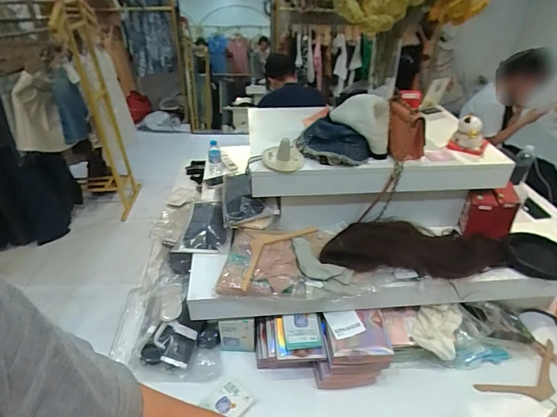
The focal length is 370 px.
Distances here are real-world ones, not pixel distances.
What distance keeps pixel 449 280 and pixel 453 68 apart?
1.558m

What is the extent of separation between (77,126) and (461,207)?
5.698 feet

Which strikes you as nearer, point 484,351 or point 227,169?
point 484,351

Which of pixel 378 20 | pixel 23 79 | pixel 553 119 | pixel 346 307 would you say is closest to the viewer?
pixel 378 20

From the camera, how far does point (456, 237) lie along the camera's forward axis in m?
1.255

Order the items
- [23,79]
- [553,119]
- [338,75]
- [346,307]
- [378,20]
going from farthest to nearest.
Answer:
[338,75], [553,119], [23,79], [346,307], [378,20]

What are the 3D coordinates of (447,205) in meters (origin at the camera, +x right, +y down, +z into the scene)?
(0.562, -0.009, 1.247)

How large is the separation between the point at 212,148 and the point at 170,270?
0.554m

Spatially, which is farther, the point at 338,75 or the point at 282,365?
the point at 338,75

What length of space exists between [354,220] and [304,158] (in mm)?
308

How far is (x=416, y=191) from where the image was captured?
3.970 ft

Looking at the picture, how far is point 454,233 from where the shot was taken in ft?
4.158

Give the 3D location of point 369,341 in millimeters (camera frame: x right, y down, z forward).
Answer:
(278, 406, 1142)

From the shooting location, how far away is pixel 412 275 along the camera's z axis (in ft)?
3.768

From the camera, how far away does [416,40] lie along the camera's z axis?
1.847 metres

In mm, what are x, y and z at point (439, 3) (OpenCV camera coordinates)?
(369, -472, 858)

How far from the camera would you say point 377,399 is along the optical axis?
123.0 centimetres

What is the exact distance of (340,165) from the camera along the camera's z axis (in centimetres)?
115.5

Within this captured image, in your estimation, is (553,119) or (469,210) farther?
(553,119)

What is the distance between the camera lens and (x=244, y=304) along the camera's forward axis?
45.67 inches

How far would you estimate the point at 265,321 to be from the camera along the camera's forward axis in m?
1.292

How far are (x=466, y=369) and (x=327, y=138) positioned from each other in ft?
2.879

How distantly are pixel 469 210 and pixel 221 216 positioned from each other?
851mm
